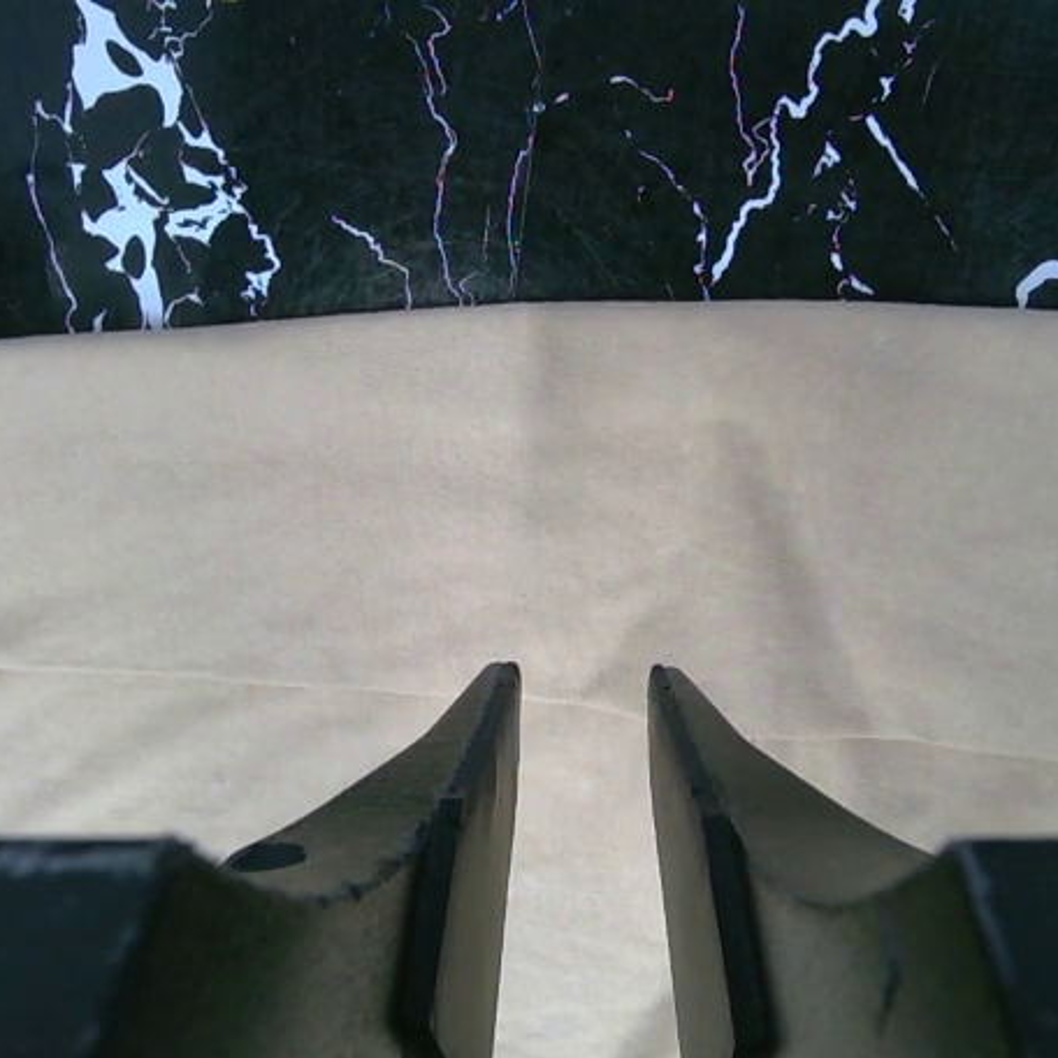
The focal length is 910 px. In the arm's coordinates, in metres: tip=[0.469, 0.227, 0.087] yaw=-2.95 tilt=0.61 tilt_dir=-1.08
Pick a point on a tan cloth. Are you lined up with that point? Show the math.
Tan cloth: pixel (987, 562)
Spot straight below the gripper: (646, 562)
Error right in the image ≈ 0.077 m
Error up in the image ≈ 0.003 m
Image right, in the arm's axes = (cos(yaw), sin(yaw)) = (cos(-2.95), sin(-2.95)) = (-0.982, -0.190)
Image up, in the arm's axes = (-sin(yaw), cos(yaw)) = (0.190, -0.982)
Move = error right × image right + error up × image up = 0.077 × (-0.982, -0.190) + 0.003 × (0.190, -0.982) = (-0.075, -0.018) m
Goal = tip + move = (0.469, 0.227) + (-0.075, -0.018) = (0.394, 0.209) m
Length of the move = √((-0.075)² + (-0.018)²) = 0.077 m
Lined up (within 0.02 m)? 0.077 ≥ 0.02, so no
